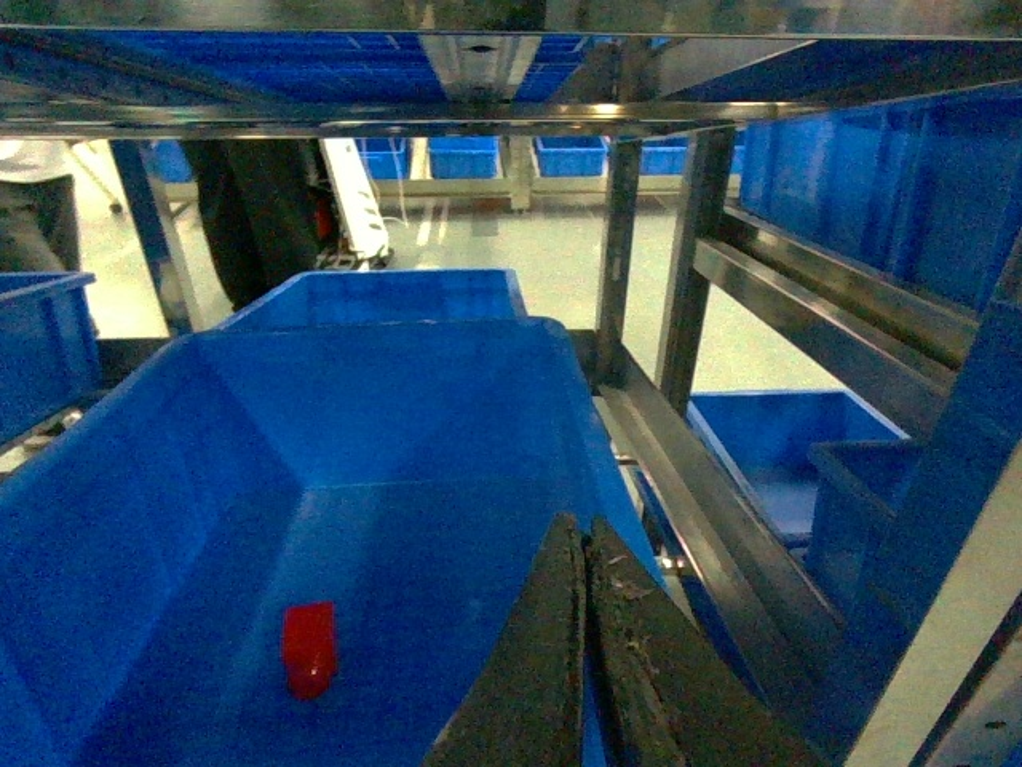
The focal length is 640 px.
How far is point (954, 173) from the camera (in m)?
0.498
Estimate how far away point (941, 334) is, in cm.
48.0
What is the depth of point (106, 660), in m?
0.398
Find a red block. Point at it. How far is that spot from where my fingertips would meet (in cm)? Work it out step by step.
Where the fingertips would meet: at (577, 543), depth ≈ 10.1 cm
Red block: at (308, 647), depth ≈ 39.7 cm
Ahead = object depth - fingertip depth = 39.7 - 10.1 = 29.6 cm
Right of the fingertips ≈ -14.0 cm
Down from the fingertips ≈ 13.2 cm
Straight-line distance = √(ahead² + right² + down²) = √(29.6² + (-14.0)² + 13.2²) = 35.3 cm
